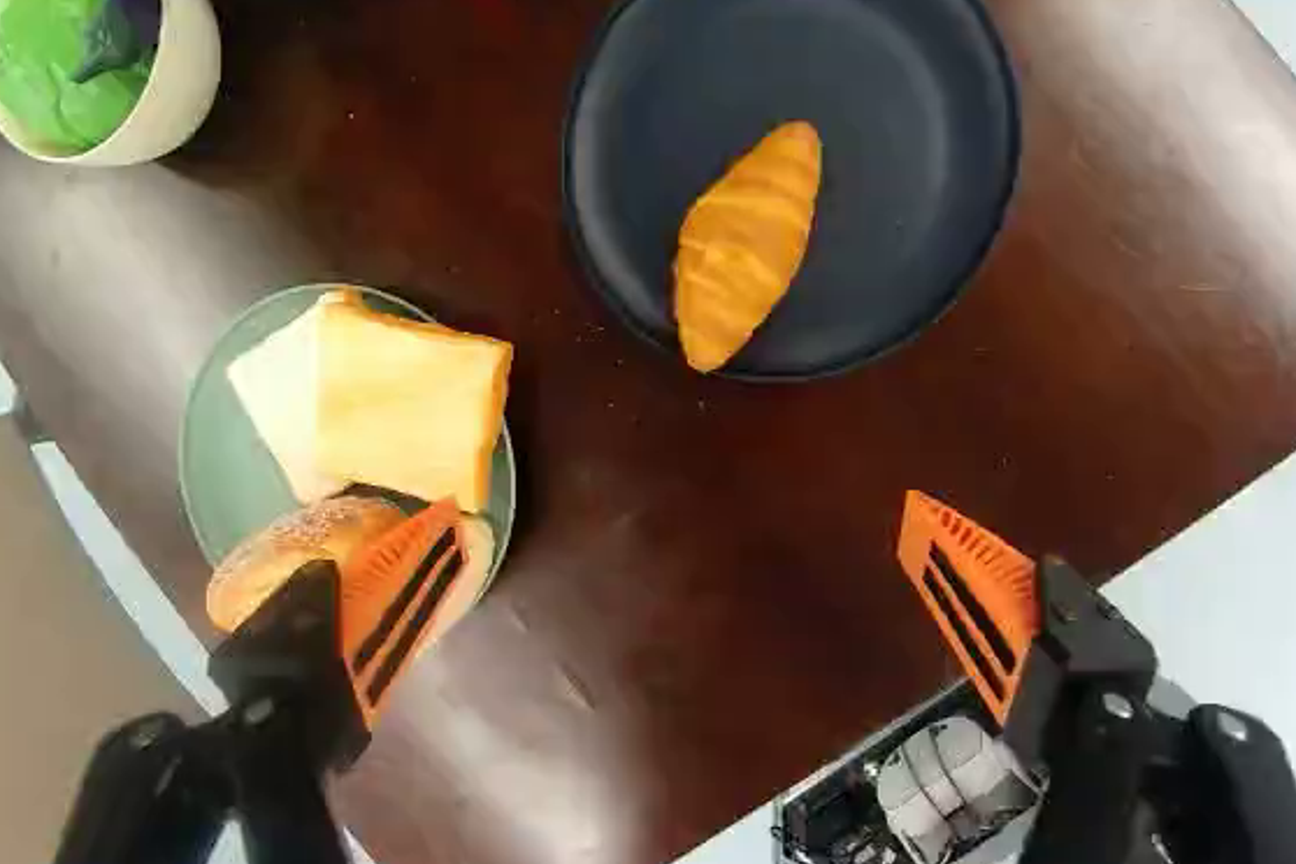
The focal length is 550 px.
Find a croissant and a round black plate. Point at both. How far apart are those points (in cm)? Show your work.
Croissant: pixel (746, 245), depth ~ 29.0 cm
Round black plate: pixel (916, 80), depth ~ 30.8 cm
Offset across the image ~ 13.9 cm
Depth offset = 30.8 - 29.0 = 1.8 cm
Total distance = sqrt(offset across the image**2 + depth offset**2) = sqrt(13.9**2 + 1.8**2) = 14.0 cm
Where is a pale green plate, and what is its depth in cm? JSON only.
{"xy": [207, 435], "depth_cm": 39.3}
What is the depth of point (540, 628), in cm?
38.3
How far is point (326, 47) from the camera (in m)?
0.367
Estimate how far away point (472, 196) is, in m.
0.362
